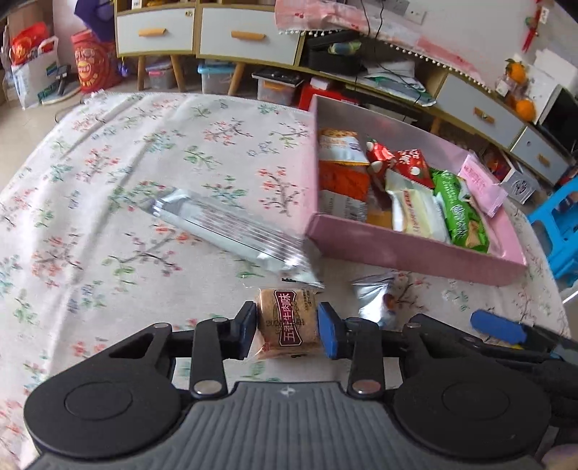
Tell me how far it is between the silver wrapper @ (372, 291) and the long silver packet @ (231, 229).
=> about 10.7 cm
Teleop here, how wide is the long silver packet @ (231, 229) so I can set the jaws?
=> about 2.9 cm
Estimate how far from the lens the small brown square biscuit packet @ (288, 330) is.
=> about 13.3 cm
